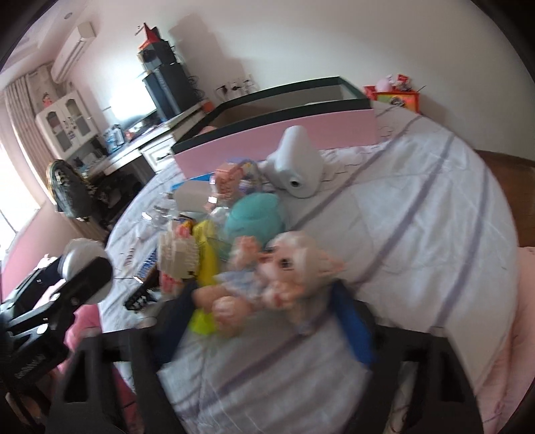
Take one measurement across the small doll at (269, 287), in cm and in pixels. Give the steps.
True span ≈ 5.8 cm
Opposite edges: (230, 256), (310, 319)
Span in pixels = sqrt((310 - 230)^2 + (319 - 256)^2) = 102 px
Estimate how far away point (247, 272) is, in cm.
10.8
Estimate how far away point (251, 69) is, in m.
1.077
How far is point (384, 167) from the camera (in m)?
0.171
